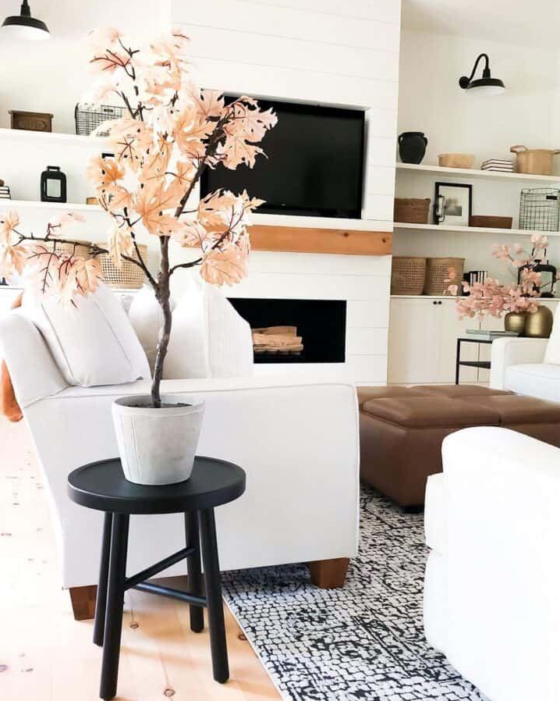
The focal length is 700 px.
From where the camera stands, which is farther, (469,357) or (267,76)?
(469,357)

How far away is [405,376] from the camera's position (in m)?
5.60

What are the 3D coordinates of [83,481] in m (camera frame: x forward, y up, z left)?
(1.46, -0.27, 0.41)

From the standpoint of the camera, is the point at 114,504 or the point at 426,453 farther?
the point at 426,453

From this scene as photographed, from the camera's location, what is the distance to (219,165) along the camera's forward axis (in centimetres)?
492

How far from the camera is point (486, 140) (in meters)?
6.08

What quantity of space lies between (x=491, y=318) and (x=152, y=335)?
422cm

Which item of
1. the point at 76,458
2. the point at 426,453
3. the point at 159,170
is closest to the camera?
the point at 159,170

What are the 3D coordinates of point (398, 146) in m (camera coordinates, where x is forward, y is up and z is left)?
(5.75, 1.68, -0.97)

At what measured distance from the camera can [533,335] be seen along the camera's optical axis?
4.34 metres

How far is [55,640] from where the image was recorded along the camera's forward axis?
1.67m

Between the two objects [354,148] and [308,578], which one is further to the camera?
[354,148]

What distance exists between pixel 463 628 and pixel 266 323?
4.03m

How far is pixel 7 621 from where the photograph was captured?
5.81 feet

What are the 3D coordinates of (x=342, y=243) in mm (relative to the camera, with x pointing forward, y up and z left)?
(5115, 780, -454)

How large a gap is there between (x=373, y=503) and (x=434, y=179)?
12.7 ft

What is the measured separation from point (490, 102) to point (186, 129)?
543 centimetres

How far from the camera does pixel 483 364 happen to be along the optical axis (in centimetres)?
446

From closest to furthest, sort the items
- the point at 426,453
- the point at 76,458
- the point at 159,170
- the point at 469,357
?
the point at 159,170
the point at 76,458
the point at 426,453
the point at 469,357

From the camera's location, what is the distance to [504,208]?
20.4ft

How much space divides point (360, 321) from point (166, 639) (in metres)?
3.79

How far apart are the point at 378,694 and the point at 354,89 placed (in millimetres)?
4469

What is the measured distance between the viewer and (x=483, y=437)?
1363 mm
